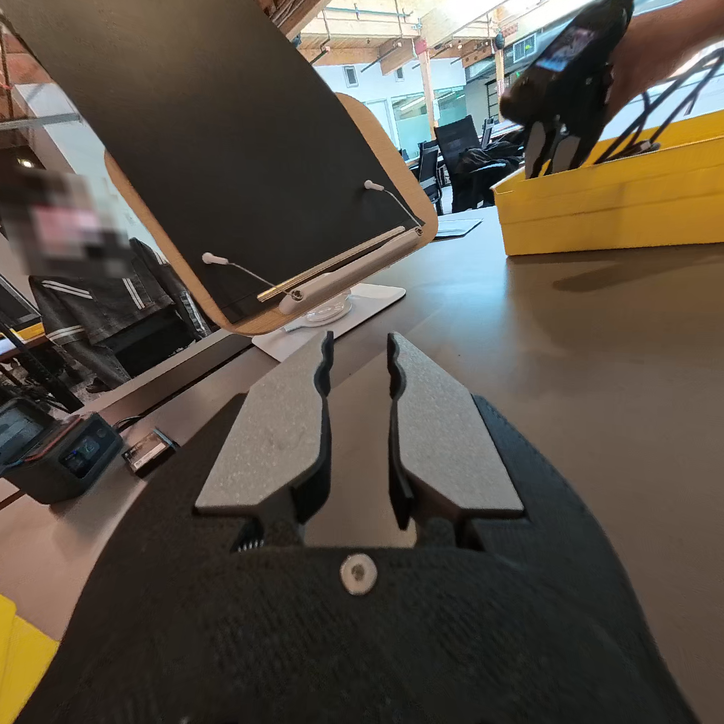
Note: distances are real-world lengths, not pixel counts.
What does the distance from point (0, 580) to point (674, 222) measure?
0.710 meters

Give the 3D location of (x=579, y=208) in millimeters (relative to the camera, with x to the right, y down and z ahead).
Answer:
(269, -191, 377)

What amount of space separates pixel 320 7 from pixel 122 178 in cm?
584.8

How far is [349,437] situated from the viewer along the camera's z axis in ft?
0.818

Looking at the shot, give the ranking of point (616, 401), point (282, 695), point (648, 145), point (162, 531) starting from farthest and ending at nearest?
point (648, 145) > point (616, 401) > point (162, 531) > point (282, 695)

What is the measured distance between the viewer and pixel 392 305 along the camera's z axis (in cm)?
45.1

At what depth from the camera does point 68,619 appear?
0.190 metres

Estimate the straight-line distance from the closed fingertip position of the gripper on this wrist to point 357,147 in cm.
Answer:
36.7

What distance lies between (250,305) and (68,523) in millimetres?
246

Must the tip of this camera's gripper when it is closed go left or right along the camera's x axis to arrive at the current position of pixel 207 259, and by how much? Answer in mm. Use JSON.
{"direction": "left", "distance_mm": 145}

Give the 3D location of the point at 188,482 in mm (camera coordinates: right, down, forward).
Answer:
(-39, 27, 68)

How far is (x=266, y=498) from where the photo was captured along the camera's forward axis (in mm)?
65

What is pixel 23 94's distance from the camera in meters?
4.054

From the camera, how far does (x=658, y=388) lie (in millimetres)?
201

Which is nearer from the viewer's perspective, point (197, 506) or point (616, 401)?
point (197, 506)

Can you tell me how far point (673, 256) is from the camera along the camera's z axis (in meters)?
0.331

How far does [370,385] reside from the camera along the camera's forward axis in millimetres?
300

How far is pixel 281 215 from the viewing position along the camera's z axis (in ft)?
1.093

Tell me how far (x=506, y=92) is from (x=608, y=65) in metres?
0.096

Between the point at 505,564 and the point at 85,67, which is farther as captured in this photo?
the point at 85,67

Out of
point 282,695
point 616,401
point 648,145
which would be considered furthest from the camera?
point 648,145

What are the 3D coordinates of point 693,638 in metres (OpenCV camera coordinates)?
(0.121, 0.101, 0.111)

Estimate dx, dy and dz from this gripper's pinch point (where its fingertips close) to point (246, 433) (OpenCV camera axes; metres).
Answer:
(-0.030, 0.033, -0.072)

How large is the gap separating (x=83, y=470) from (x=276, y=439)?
33.8 cm

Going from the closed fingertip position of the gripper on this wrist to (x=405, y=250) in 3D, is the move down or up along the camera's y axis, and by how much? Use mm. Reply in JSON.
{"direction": "up", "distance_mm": 128}

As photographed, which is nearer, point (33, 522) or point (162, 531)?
point (162, 531)

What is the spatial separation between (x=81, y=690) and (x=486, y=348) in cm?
30.5
